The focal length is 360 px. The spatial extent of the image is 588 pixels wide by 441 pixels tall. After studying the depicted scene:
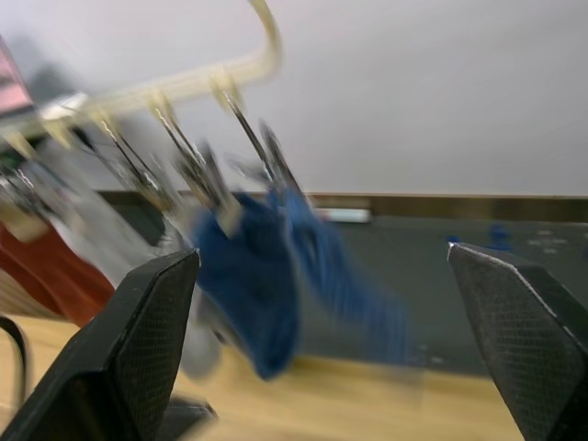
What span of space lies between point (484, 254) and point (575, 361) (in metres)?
0.033

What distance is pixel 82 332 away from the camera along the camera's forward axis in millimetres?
69

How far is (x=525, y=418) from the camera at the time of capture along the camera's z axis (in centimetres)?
7.0

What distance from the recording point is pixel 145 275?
0.262 ft

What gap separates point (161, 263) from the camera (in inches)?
3.39

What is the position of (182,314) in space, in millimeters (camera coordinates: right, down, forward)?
(-28, 24, 89)

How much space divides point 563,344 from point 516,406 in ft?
0.066

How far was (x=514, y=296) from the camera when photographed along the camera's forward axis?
0.243 feet

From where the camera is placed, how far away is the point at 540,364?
0.066 metres

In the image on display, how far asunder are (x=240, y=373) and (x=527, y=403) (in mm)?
342

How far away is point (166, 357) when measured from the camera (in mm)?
77

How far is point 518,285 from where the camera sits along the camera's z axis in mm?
74

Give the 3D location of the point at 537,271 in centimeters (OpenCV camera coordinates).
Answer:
(5.1, 1.1, 7.4)

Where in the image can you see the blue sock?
(253, 293)
